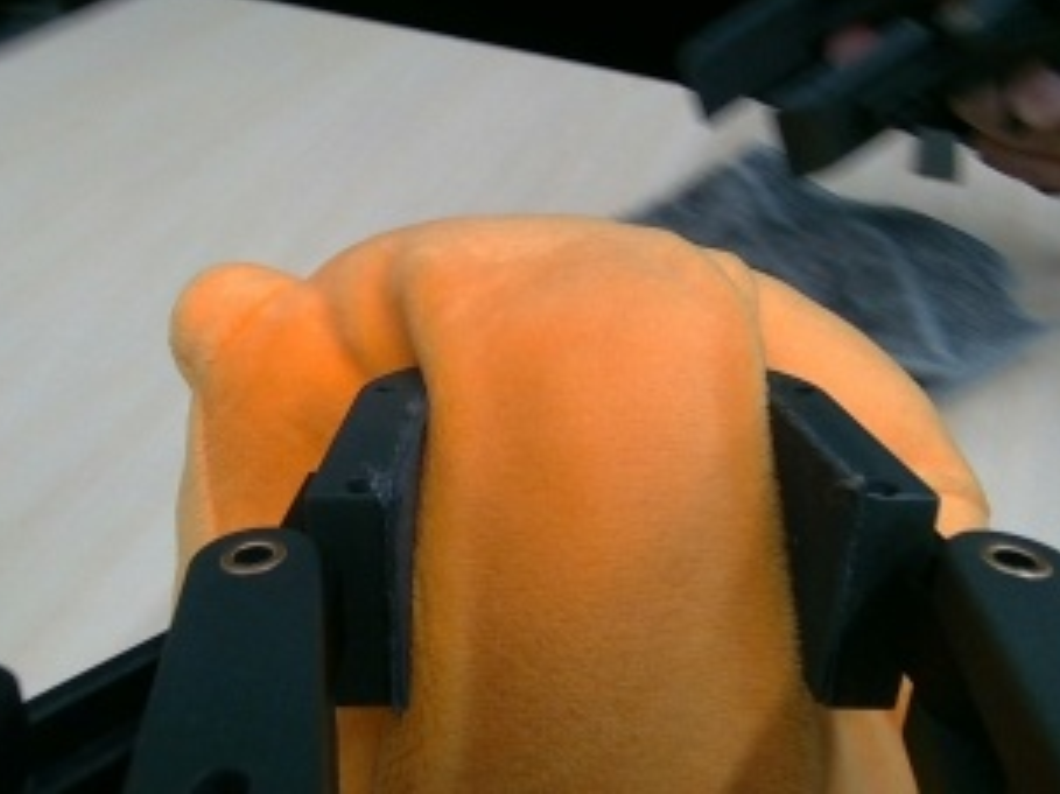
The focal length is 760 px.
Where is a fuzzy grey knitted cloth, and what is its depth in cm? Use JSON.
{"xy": [897, 271], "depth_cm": 26.1}
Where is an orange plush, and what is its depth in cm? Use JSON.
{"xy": [592, 334], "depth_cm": 8.1}
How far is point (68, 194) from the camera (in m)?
0.346
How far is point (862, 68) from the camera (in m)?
0.181
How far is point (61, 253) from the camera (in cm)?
31.5
